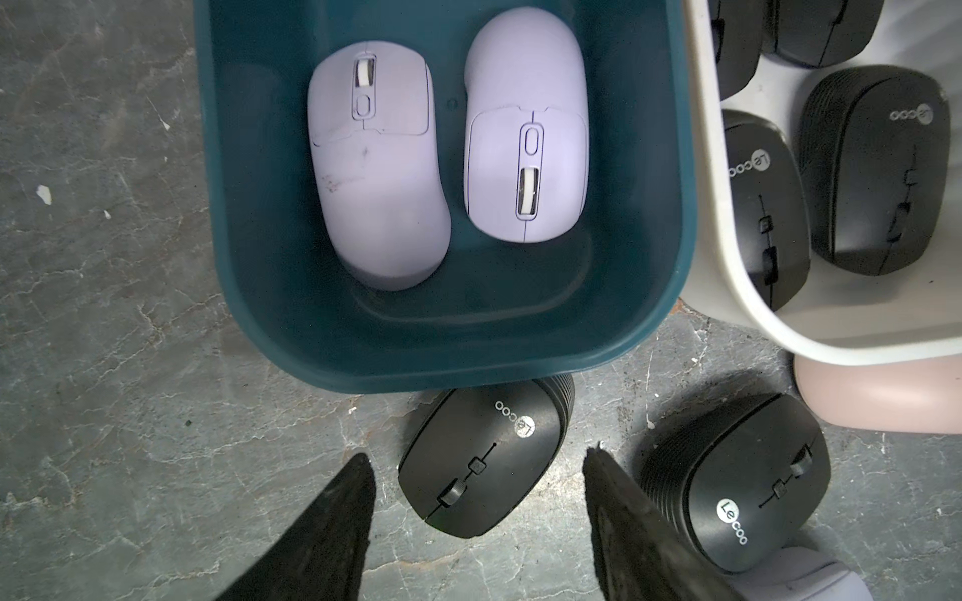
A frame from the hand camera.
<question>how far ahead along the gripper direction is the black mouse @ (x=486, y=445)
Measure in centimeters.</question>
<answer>Around 4.2 cm forward.</answer>
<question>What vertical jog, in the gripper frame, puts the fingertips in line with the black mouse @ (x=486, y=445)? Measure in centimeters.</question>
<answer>The gripper should go 3.8 cm down.</answer>
